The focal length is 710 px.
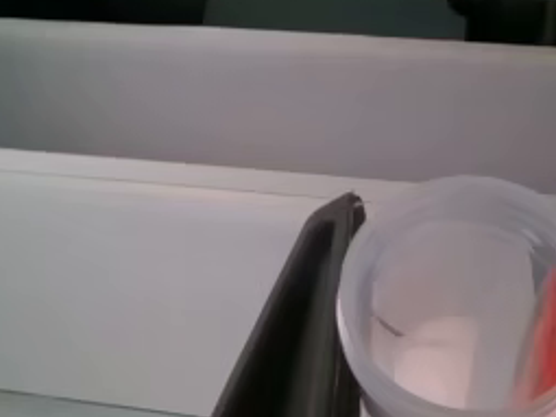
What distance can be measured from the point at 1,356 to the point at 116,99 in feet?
1.456

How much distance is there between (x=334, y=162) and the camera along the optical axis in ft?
3.622

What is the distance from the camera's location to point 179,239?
0.933 m

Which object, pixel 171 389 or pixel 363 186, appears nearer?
pixel 363 186

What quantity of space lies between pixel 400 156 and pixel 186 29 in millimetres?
372

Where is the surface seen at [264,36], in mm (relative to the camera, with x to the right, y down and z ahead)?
(-15, -252, 1067)

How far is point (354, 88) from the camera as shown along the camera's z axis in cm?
104.0

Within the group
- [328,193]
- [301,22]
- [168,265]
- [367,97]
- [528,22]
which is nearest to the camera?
[328,193]

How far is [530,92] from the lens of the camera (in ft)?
3.171

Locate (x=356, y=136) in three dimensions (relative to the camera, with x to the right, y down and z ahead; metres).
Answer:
(0.122, -0.109, 1.074)

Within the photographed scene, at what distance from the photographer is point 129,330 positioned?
1.053 meters

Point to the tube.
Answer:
[458, 335]

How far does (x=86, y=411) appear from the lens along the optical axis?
1.175 m

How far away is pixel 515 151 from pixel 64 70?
0.705m

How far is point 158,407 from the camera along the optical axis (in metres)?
1.133

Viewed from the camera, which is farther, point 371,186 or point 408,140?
point 408,140

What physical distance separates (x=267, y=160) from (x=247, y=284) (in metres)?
0.261

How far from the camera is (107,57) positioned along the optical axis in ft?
3.720
